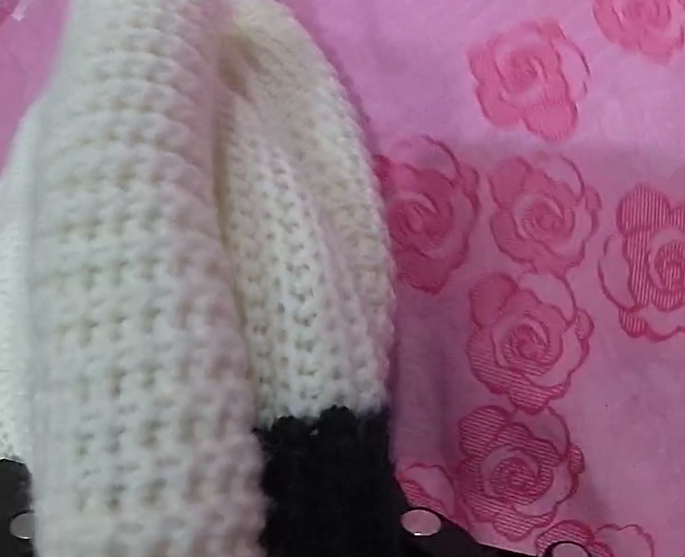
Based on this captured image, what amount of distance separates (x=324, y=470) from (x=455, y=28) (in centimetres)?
13.0

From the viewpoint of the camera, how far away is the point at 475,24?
5.48 inches

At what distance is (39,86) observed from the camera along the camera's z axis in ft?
0.88

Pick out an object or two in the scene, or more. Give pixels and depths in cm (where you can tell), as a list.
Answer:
- pink sheet (635,158): 11.4 cm
- sweater (136,283): 6.6 cm
- black cuff band (327,540)

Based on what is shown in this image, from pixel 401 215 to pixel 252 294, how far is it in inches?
2.64

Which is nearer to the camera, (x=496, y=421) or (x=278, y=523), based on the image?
(x=278, y=523)

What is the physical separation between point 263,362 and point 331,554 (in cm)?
3.3

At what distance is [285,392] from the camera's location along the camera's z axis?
0.08m

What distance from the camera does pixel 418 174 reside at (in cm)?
14.1

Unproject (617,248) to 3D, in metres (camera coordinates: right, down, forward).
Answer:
(0.068, -0.008, 0.113)

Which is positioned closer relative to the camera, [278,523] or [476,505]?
[278,523]

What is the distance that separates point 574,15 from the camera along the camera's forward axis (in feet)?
0.41

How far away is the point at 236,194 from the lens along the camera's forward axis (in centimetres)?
9.0

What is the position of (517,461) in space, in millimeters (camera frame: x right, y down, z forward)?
(45, 43, 116)

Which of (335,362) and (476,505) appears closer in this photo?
(335,362)

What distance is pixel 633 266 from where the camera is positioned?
111 mm

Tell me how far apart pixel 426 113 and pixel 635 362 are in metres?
0.09

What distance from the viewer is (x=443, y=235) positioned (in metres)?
0.14
